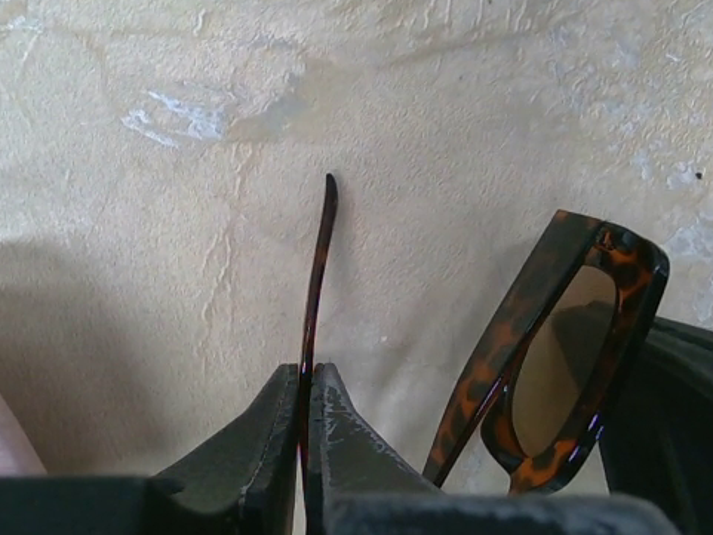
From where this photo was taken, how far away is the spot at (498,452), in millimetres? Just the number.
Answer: 139
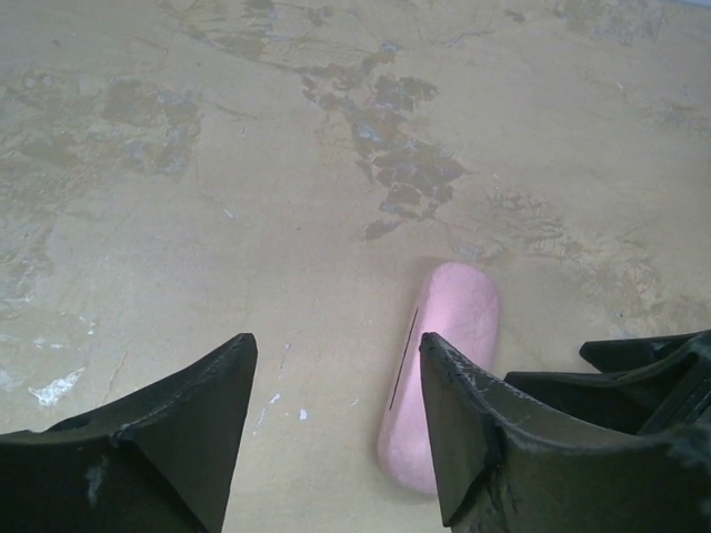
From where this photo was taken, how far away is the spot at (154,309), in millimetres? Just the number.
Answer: 296
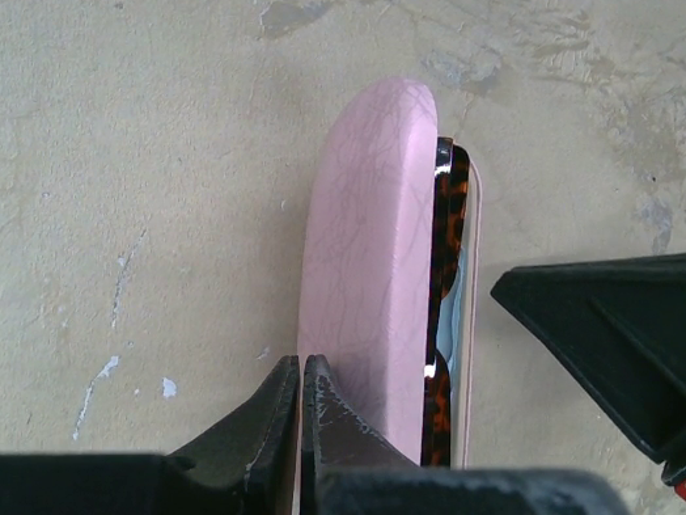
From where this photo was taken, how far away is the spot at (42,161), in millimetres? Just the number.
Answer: 168
